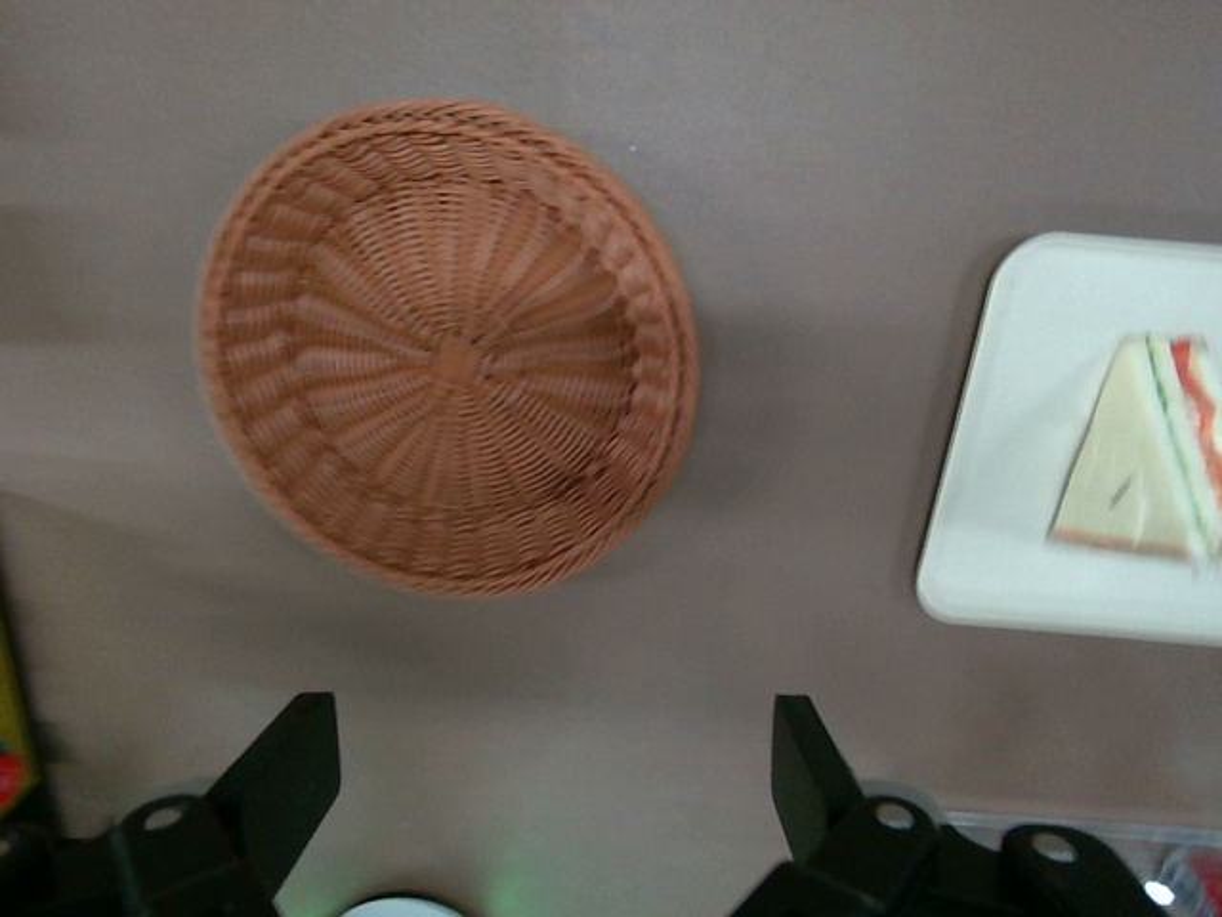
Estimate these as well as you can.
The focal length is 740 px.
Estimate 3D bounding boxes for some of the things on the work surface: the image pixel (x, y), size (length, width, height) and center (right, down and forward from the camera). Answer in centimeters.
1. brown wicker basket: [443, 344], [28.1, 27.9, 6.0], [-9.4, -5.7, 45.6] cm

